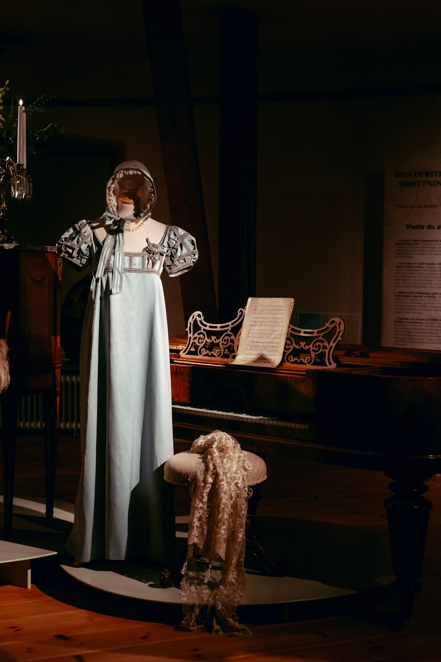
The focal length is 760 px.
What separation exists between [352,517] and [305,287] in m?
2.51

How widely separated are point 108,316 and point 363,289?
141 inches

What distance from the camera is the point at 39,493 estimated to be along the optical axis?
4895 mm

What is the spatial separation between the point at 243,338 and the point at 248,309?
0.14 metres

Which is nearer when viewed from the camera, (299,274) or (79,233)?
(79,233)

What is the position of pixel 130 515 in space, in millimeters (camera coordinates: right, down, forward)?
(-381, 779, 3221)

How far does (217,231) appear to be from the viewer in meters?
6.79

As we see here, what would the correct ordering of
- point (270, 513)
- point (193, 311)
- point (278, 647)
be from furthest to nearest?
point (193, 311) > point (270, 513) > point (278, 647)

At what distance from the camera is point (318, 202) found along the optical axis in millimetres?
6461

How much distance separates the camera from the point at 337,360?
337 centimetres

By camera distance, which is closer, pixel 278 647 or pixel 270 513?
pixel 278 647

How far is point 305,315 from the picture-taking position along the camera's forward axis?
21.3ft

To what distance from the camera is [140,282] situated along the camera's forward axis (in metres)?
3.25

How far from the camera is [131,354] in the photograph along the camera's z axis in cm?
321

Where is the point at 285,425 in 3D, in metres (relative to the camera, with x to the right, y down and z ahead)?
(0.27, 0.39, 3.19)

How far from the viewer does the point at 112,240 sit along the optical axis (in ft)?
10.6

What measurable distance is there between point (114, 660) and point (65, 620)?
1.33 ft

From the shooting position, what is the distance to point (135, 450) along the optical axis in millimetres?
3230

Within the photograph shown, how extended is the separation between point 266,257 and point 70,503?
3.00 meters

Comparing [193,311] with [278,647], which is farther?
[193,311]

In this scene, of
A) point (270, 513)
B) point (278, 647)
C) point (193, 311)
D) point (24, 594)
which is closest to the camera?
point (278, 647)

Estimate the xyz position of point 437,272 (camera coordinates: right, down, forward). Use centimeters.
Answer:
(173, -47, 609)

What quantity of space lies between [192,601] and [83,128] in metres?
4.87
